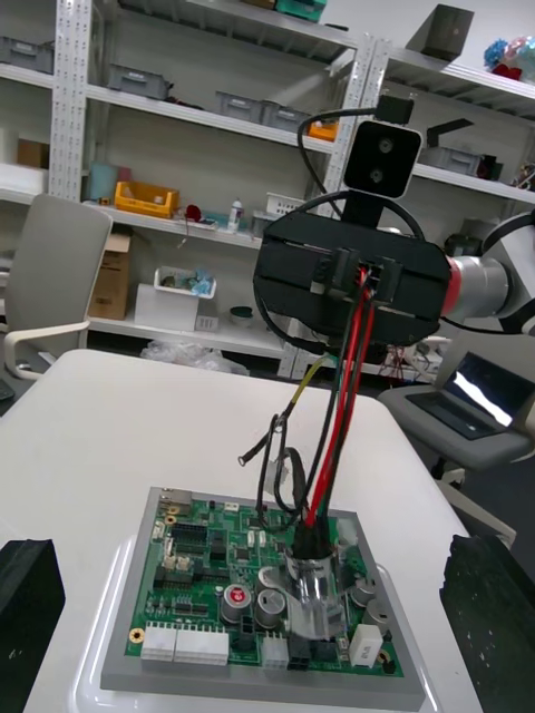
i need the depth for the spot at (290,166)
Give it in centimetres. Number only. 258.0
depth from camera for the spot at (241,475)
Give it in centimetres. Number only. 66.1
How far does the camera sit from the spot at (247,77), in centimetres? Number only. 241.5
